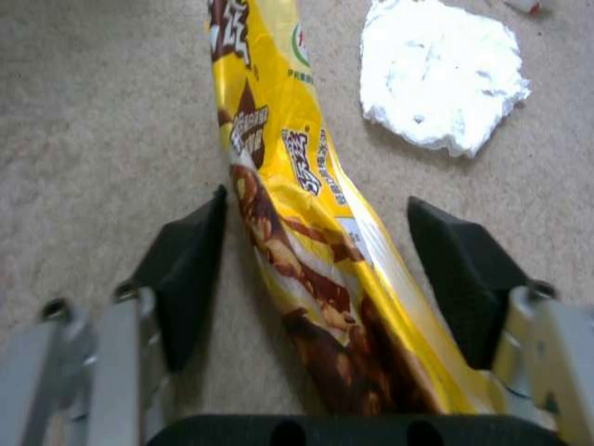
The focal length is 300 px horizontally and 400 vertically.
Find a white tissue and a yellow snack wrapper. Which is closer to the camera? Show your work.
White tissue: pixel (442, 79), depth ≈ 19.5 cm
Yellow snack wrapper: pixel (281, 135), depth ≈ 12.9 cm
Depths: 12.9 < 19.5
Closer to the camera: yellow snack wrapper
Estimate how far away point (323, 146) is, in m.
0.14
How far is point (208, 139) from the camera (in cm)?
14.5
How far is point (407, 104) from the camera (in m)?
0.18
